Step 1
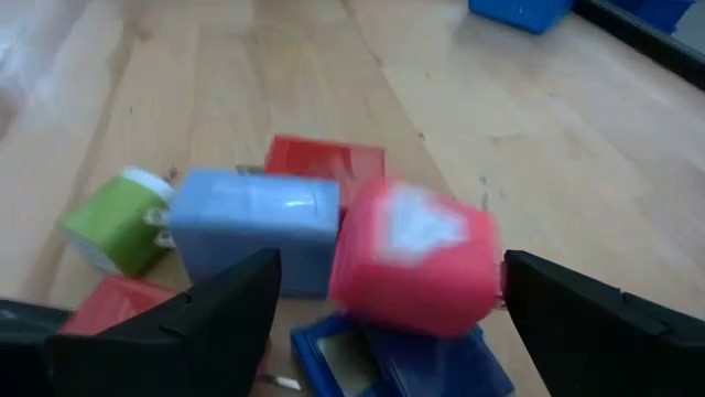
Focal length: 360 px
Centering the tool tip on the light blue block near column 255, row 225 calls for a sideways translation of 43 mm to the left.
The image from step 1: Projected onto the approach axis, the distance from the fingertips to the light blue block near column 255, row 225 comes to 11 mm.
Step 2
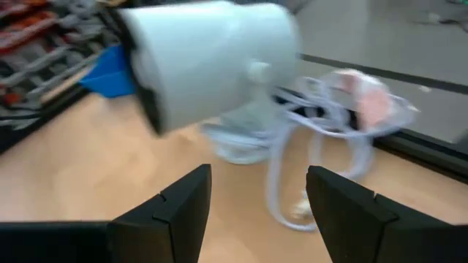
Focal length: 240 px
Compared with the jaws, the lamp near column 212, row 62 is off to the left.
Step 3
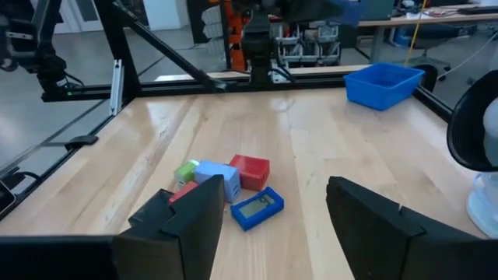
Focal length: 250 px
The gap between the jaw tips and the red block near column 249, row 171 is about 254 mm.
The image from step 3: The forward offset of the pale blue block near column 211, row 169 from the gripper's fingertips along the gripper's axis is 214 mm.
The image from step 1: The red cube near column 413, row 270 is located 22 mm from the end effector's fingertips.
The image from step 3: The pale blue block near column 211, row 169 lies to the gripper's left.
